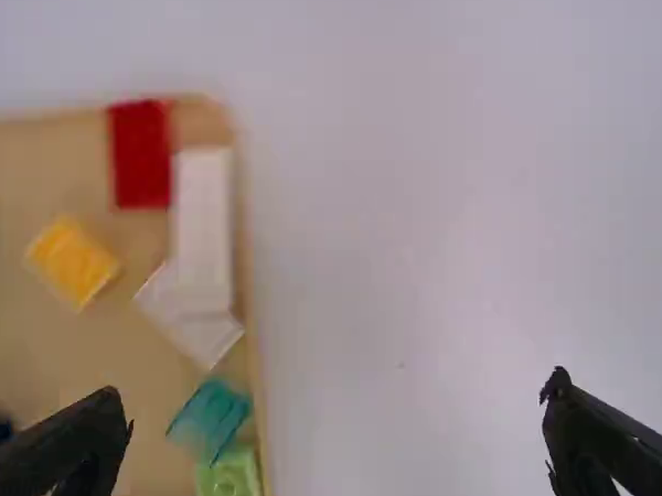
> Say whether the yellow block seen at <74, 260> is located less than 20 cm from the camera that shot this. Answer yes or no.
No.
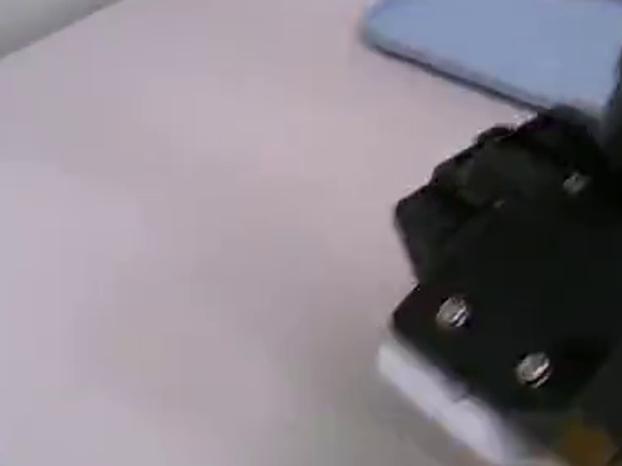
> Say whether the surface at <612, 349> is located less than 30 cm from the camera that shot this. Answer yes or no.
Yes.
